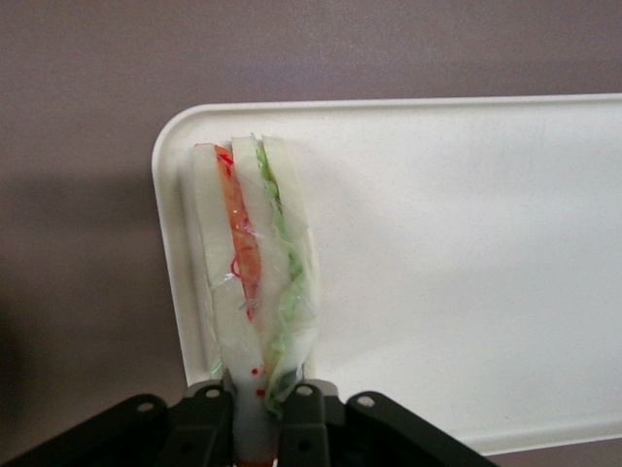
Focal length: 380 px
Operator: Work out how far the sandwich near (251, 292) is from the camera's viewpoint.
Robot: About 14.4 centimeters
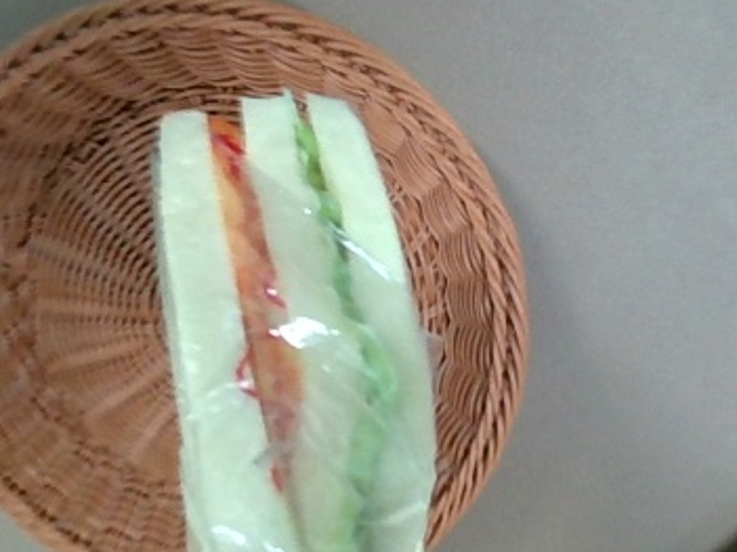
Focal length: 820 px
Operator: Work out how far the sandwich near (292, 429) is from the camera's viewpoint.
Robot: About 13.2 centimeters
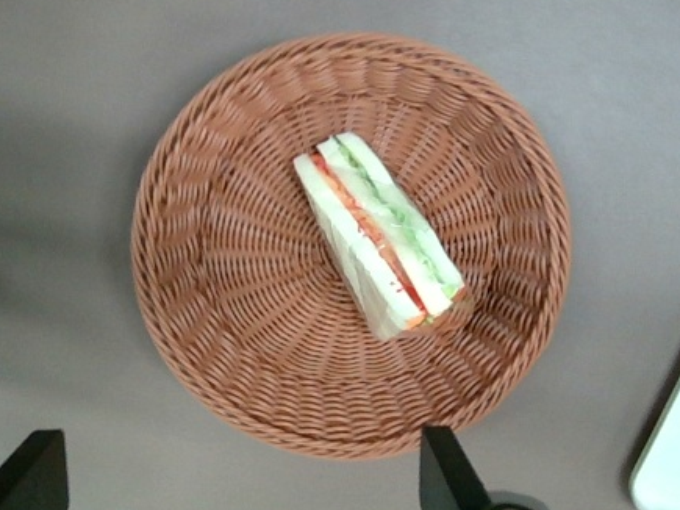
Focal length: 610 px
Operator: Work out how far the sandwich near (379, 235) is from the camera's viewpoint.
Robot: About 36.1 centimeters
